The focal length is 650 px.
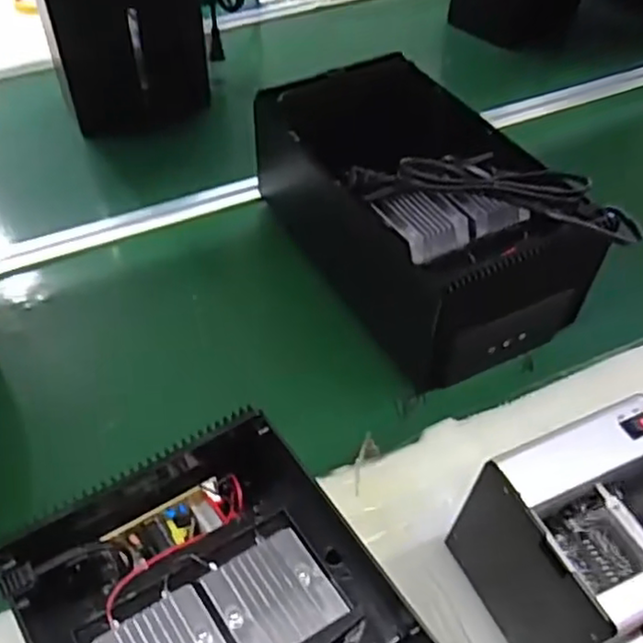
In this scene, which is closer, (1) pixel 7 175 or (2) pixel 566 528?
(2) pixel 566 528

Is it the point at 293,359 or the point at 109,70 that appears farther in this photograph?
the point at 109,70

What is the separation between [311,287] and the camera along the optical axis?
0.740m

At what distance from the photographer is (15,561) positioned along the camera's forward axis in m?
0.359

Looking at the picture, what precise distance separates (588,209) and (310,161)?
268 millimetres

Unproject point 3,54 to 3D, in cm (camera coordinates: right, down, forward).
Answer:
(-49.3, -40.0, 107.1)

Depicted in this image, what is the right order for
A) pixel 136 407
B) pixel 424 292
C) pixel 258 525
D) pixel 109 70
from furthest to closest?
pixel 109 70
pixel 136 407
pixel 424 292
pixel 258 525

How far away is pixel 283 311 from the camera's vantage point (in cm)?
72.5

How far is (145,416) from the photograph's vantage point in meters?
0.638

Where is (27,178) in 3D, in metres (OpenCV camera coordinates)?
(-0.422, -0.196, 0.961)

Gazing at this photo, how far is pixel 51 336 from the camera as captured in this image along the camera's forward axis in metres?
0.688

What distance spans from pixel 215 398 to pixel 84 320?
179 mm

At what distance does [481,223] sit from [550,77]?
2.345ft

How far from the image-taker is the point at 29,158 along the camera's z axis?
0.979 meters

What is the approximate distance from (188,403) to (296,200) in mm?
252

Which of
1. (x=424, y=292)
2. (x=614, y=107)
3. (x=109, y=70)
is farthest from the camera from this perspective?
(x=614, y=107)

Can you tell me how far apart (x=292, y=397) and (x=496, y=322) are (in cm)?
20.9

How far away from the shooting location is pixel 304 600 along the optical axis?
1.256ft

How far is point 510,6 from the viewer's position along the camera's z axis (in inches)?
46.55

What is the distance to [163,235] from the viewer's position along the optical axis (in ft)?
2.660

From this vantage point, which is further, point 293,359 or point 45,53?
point 45,53

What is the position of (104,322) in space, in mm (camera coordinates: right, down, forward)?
(-238, 4, 713)

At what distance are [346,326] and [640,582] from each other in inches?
15.23
